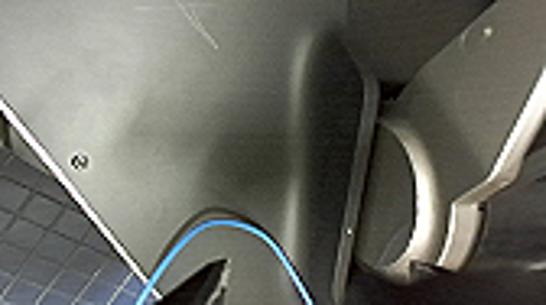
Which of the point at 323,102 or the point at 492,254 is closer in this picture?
the point at 492,254

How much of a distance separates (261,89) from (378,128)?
3.29 inches

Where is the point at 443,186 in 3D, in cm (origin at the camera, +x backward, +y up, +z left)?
(-15.0, -1.4, -9.0)

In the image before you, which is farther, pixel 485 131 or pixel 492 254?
pixel 492 254

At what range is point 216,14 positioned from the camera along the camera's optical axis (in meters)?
0.191

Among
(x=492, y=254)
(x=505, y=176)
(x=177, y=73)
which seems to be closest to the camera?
(x=505, y=176)

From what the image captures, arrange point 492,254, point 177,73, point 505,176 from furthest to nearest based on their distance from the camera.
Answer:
point 177,73 → point 492,254 → point 505,176

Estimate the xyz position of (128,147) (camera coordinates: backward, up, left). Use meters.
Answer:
(-0.187, 0.008, 0.091)

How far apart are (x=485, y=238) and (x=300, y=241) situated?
0.118 meters

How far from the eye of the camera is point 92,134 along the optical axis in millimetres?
180

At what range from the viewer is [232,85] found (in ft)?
0.657

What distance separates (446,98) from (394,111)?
0.109ft

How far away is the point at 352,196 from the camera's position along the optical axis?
19.5cm

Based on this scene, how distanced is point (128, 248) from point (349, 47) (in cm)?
20.2

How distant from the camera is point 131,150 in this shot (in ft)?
0.617

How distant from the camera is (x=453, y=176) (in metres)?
0.145

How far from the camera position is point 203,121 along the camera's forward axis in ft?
0.652

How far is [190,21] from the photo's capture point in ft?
0.615

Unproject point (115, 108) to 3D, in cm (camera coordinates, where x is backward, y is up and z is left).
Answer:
(-18.2, 3.2, 9.7)

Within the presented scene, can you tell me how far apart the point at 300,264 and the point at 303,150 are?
9.0 cm

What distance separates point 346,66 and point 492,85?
0.274 ft

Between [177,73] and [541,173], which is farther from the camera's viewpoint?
[177,73]

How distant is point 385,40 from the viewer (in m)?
0.250
